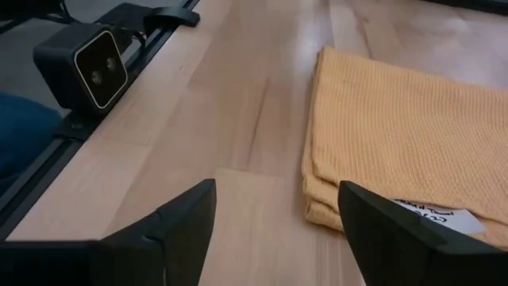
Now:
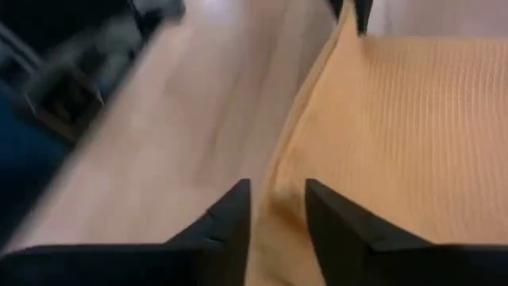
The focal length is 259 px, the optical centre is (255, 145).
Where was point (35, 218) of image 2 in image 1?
[42, 193]
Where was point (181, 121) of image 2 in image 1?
[217, 114]
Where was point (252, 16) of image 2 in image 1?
[267, 41]
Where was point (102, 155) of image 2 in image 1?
[129, 134]
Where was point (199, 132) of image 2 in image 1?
[238, 125]
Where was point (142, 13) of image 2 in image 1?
[152, 12]
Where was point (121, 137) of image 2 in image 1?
[149, 119]
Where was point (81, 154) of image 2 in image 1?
[99, 131]
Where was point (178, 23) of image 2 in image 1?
[194, 30]
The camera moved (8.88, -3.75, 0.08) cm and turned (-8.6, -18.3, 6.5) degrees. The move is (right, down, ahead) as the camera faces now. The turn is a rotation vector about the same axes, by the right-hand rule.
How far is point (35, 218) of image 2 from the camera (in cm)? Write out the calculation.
In image 1: (42, 193)
Lens distortion: small
Without the rotation = (42, 193) rotated by (8.6, 18.3, -6.5) degrees = (161, 164)
Disparity in x = 161 - 35 = 126 px
Pixels from centre = 161 - 255 = -94 px
Depth = (focal length * move right - pixels from centre * move ahead) / disparity = (259 * 8.88 - (-94) * 0.08) / 126 = (2299.92 - (-7.52)) / 126 = 2307.44 / 126 = 18.3 cm
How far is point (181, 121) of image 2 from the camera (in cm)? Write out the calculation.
In image 1: (217, 114)
Lens distortion: small
Without the rotation = (217, 114) rotated by (8.6, 18.3, -6.5) degrees = (295, 73)
Disparity in x = 295 - 181 = 114 px
Pixels from centre = 295 - 255 = 40 px
Depth = (focal length * move right - pixels from centre * move ahead) / disparity = (259 * 8.88 - 40 * 0.08) / 114 = (2299.92 - 3.2) / 114 = 2296.72 / 114 = 20.1 cm
